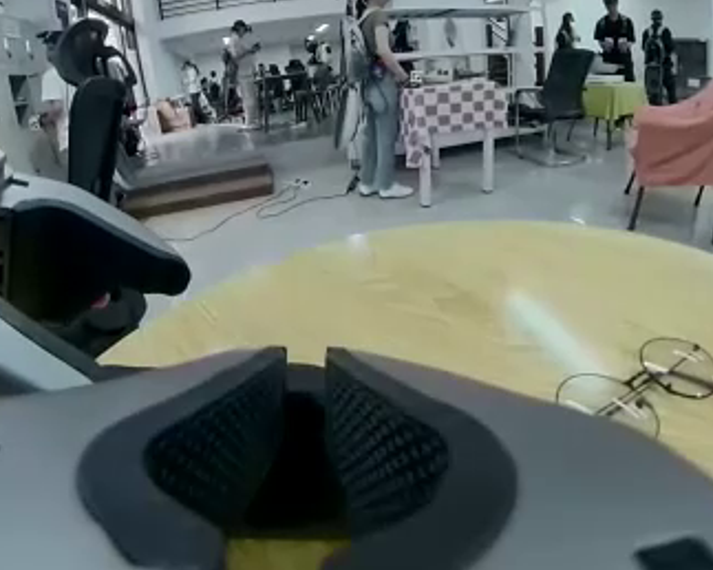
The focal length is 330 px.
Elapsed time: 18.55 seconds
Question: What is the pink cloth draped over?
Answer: A piece of furniture with dark legs

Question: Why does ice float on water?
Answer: Ice floats because it is less dense than liquid water.

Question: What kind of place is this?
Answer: It is a large indoor room with tables, chairs and several people.

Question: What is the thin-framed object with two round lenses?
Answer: A pair of glasses

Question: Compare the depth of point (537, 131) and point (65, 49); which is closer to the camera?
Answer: point (65, 49)

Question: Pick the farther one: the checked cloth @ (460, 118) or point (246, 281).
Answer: the checked cloth @ (460, 118)

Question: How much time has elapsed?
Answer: The elapsed time is 18.55 seconds.

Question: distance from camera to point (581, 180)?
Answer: 2.28 m

